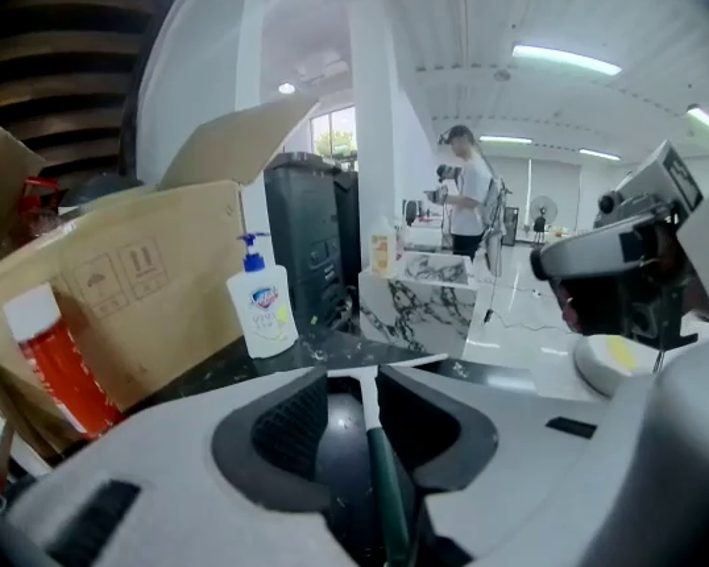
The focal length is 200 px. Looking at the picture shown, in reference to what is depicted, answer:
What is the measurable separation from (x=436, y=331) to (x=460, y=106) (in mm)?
4302

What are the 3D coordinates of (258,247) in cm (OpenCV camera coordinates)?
(-30.8, -11.5, 59.5)

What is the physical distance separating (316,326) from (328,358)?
9.7cm

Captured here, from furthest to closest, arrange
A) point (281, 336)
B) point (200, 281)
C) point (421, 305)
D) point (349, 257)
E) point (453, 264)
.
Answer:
point (349, 257)
point (453, 264)
point (421, 305)
point (281, 336)
point (200, 281)

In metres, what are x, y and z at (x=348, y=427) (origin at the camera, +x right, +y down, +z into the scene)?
(-0.006, 0.169, 0.206)

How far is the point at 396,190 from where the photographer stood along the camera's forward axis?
113.1 centimetres

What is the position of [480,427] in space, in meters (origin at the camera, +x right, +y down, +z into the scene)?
(0.034, 0.039, 0.042)

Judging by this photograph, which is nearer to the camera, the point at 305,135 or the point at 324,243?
the point at 324,243

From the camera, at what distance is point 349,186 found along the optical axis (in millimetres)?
1350

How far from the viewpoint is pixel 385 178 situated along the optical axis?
1108 mm

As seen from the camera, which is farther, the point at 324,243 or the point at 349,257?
the point at 349,257

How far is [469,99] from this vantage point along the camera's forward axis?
2.364 metres

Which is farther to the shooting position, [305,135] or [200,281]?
[305,135]

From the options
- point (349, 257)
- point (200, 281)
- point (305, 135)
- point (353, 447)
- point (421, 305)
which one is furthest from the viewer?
point (305, 135)

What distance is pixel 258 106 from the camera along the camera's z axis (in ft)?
1.213

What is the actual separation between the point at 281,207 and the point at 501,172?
601.7 cm

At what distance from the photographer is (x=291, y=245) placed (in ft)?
2.889

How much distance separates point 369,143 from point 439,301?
3.341 feet

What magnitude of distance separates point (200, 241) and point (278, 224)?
64.8cm

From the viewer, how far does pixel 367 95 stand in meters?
0.933

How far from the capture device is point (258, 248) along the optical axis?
1.955 ft

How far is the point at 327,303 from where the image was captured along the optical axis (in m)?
1.125

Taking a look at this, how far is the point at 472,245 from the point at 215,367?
5.809ft
